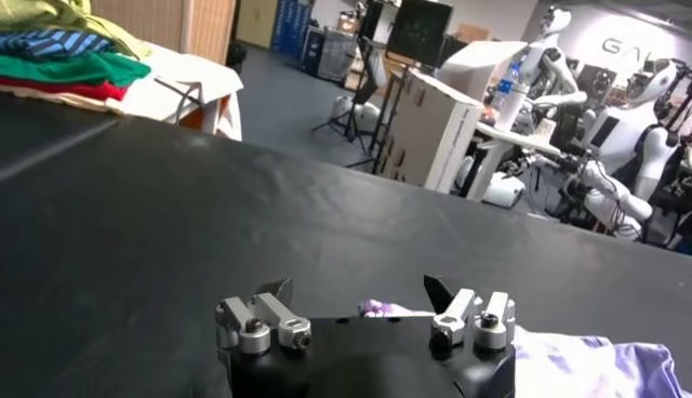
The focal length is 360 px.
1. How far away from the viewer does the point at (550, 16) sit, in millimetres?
2539 mm.
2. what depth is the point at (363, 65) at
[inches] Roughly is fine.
137 in.
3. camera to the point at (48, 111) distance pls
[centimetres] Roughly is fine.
50 cm.
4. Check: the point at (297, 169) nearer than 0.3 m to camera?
No.
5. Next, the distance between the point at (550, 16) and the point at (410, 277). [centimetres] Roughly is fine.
292 cm.
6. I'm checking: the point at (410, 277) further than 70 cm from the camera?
No.
